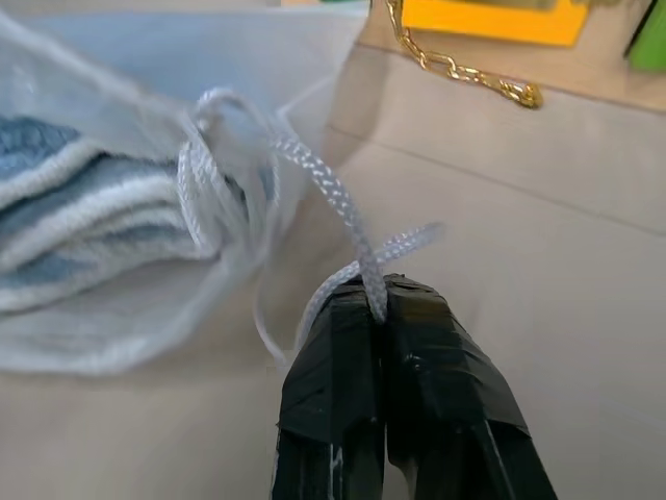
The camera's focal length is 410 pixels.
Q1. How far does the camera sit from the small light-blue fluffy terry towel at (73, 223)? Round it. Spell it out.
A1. eleven centimetres

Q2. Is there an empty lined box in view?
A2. no

